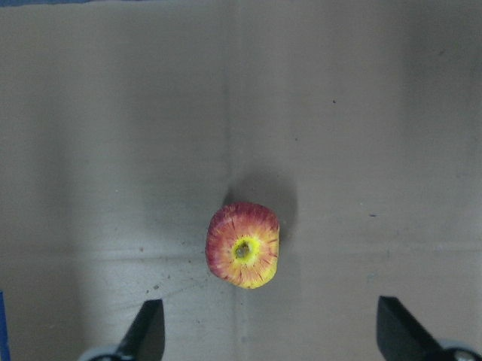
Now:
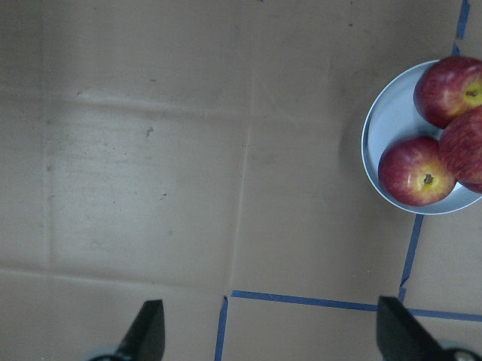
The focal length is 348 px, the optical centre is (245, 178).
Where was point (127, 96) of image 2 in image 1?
[344, 240]
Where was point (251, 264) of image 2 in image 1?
out of view
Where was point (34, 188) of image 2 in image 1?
out of view
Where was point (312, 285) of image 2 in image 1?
out of view
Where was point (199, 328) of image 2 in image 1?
out of view
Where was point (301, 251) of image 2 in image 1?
out of view
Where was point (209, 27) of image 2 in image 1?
[444, 144]
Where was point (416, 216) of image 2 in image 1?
out of view
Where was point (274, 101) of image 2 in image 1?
out of view
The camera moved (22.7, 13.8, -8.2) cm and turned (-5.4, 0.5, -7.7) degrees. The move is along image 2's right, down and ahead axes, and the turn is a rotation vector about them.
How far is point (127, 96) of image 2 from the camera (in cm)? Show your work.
Match in image 1: (344, 240)
Lens distortion: small
Corrected for the turn = (344, 240) rotated by (5.4, -0.5, 7.7) degrees = (333, 219)
Parallax in x = 333 - 127 = 206 px
Pixels from centre = 333 - 245 = 88 px
Depth = (focal length * move right - pixels from centre * move ahead) / parallax = (348 * 22.7 - 88 * (-8.2)) / 206 = (7899.6 - (-721.6)) / 206 = 8621.2 / 206 = 41.9 cm
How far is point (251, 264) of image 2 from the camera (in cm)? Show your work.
Match in image 1: out of view, so can't triangulate
Depth ≈ 46.5 cm
